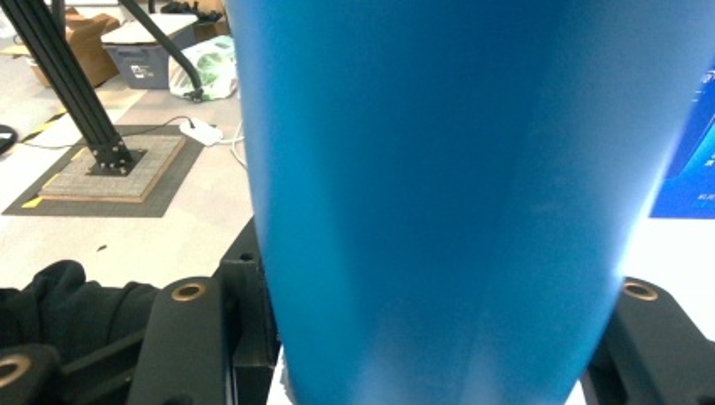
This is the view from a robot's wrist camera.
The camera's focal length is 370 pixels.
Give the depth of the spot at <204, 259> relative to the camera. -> Depth: 45.5in.
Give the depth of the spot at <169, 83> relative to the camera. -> Depth: 81.5in.
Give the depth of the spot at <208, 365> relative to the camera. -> Depth: 2.2in.
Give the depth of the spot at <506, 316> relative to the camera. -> Depth: 2.0in.
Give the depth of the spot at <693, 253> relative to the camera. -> Depth: 11.7in.
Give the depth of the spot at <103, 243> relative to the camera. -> Depth: 48.3in.
